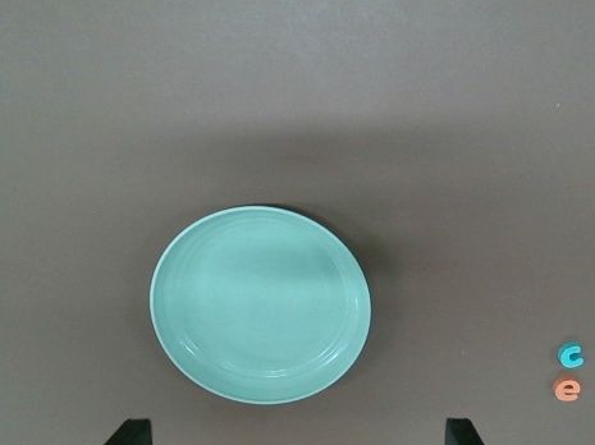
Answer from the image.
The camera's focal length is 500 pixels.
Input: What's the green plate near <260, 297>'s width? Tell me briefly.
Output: 19.7 centimetres, roughly.
